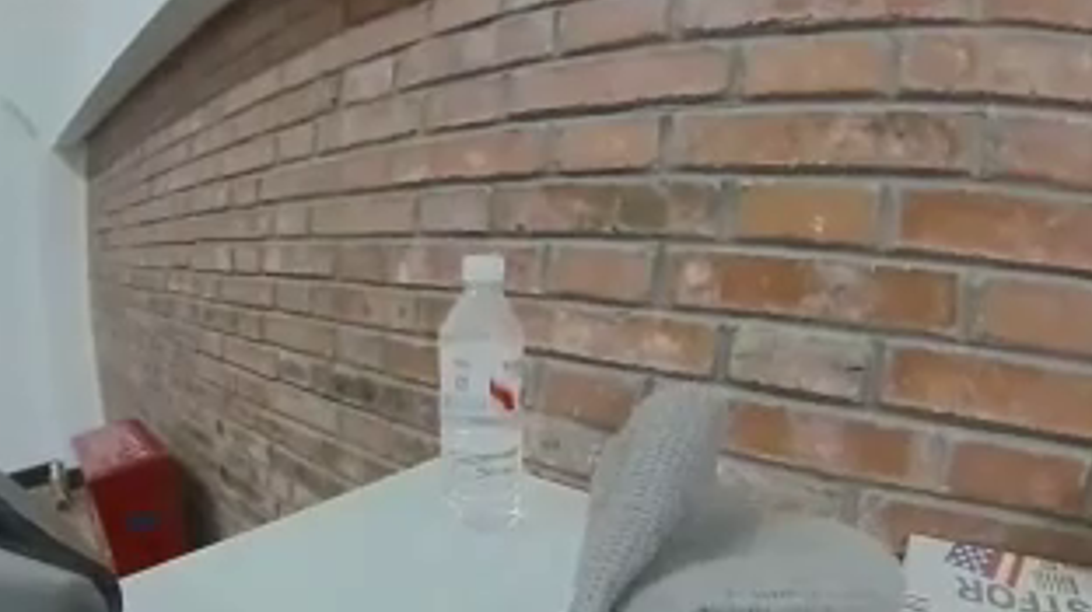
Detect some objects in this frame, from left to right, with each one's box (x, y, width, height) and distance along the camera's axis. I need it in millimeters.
1. red box: [74, 420, 115, 157]; 962 mm
2. clear plastic bottle: [438, 255, 87, 273]; 396 mm

